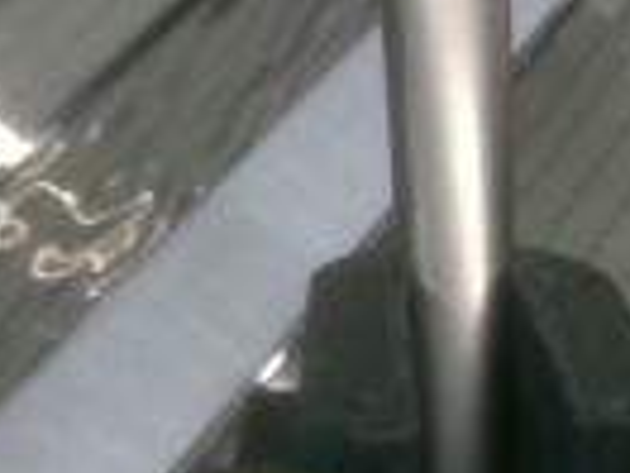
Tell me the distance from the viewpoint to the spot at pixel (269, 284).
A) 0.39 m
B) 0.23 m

B

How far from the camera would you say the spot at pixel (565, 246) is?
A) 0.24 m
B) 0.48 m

A

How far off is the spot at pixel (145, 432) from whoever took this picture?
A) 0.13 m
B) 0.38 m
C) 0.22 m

C

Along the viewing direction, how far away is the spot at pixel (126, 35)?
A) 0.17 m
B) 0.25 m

B

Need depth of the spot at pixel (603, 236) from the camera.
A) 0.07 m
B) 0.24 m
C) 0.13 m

B

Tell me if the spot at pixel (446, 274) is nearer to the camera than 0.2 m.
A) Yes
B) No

A

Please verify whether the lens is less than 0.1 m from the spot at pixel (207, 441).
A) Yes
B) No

B

